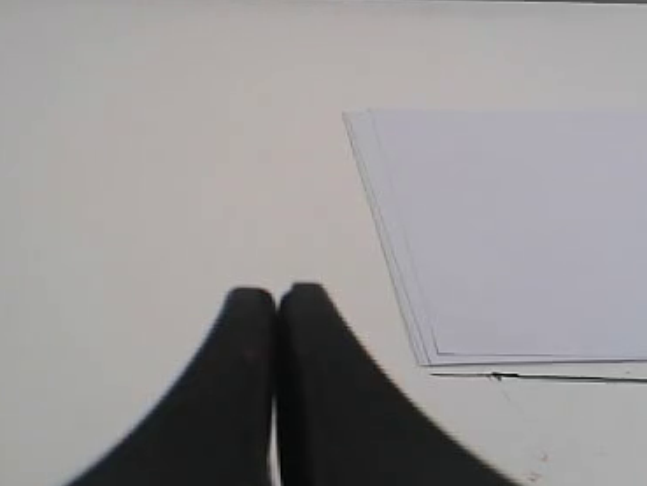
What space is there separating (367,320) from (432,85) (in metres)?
0.233

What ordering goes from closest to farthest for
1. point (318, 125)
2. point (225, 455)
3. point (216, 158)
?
point (225, 455), point (216, 158), point (318, 125)

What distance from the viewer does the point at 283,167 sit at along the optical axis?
19.27 inches

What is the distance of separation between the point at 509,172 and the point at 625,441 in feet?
0.600

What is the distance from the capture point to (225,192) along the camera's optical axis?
0.467 m

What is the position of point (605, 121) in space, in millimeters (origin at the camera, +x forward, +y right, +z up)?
(561, 180, 78)

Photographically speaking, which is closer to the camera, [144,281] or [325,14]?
[144,281]

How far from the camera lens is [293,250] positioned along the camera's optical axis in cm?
43.5

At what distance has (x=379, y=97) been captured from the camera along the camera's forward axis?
0.561 metres

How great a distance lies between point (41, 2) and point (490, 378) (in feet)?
1.461

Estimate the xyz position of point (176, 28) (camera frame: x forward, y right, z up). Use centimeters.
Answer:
(61.6, -10.8, 15.6)

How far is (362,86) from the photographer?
0.572m

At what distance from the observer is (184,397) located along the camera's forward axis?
87 millimetres

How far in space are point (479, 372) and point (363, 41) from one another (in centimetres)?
31.4

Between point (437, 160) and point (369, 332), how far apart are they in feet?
0.490

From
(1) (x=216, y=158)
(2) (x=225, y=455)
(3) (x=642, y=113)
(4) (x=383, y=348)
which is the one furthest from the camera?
(3) (x=642, y=113)

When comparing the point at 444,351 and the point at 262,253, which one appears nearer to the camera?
the point at 444,351

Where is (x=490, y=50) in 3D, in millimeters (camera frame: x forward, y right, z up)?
(630, 122, 141)

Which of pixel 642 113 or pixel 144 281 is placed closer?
pixel 144 281

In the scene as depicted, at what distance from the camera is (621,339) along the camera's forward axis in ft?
1.345

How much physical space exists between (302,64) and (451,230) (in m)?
0.193

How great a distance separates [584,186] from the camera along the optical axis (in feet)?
1.644

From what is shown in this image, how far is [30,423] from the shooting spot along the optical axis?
342 mm
